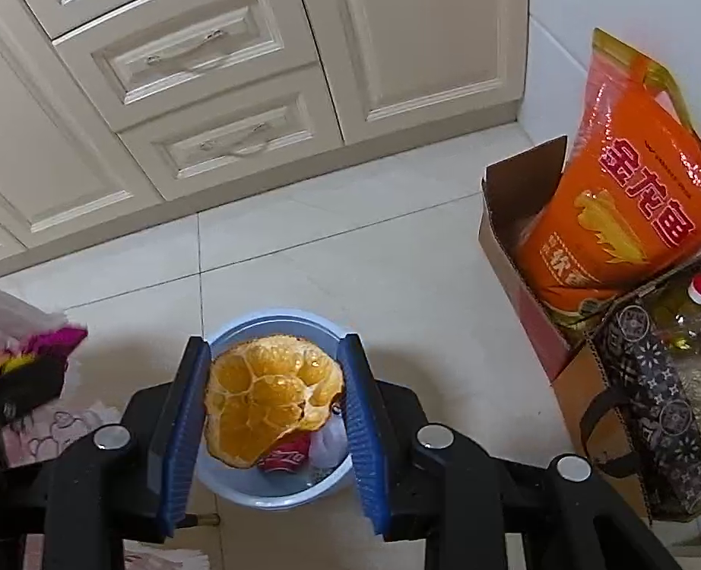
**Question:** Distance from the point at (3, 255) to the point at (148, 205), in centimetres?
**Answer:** 45.9

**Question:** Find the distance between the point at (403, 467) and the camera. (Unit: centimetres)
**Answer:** 8.0

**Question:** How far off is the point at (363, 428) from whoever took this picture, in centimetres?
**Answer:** 9.2

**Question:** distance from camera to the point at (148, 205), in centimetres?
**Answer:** 95.1

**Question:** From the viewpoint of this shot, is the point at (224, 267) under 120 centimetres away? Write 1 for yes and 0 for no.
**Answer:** 1

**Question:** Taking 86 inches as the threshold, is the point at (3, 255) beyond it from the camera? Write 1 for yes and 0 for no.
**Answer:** 0

